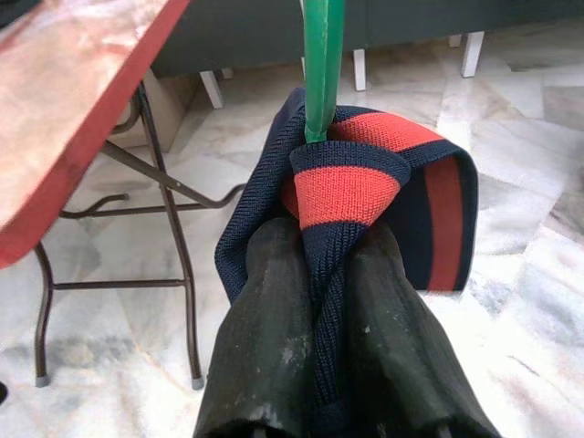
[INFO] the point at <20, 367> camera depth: 0.92 metres
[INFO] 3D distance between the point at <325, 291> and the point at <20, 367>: 1.16 metres
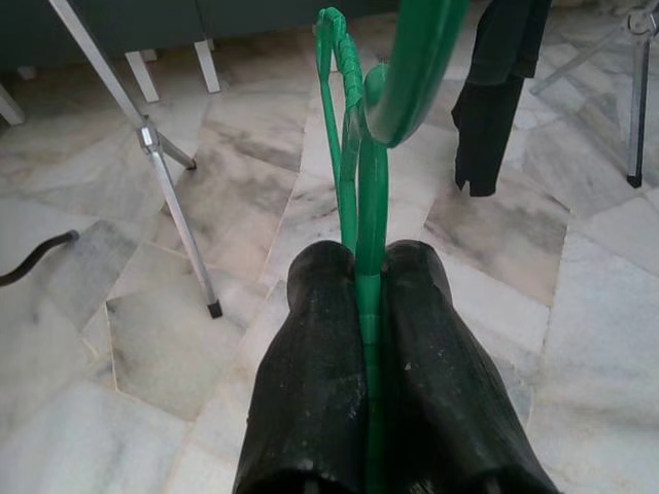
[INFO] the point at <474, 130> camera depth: 0.78 metres
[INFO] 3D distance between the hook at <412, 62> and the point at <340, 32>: 0.07 metres
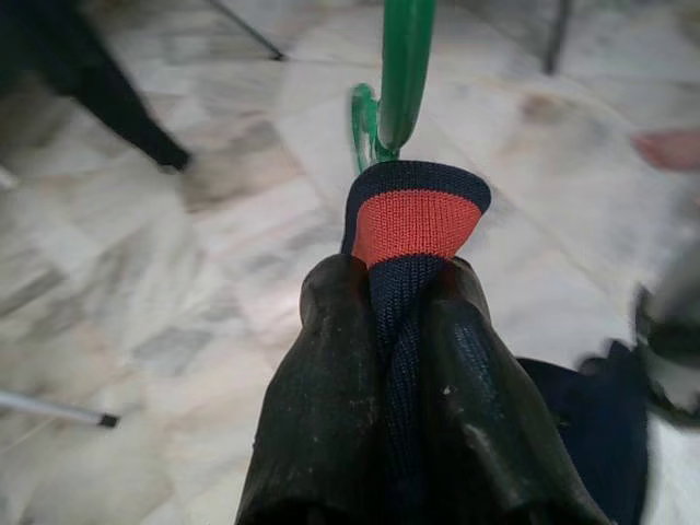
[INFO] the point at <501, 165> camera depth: 0.94 metres
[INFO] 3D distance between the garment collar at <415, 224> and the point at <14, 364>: 1.26 metres
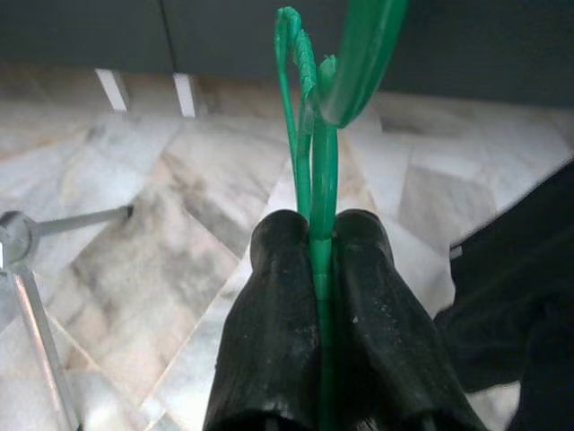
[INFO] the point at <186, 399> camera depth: 0.64 metres
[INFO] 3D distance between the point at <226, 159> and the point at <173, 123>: 0.19 metres
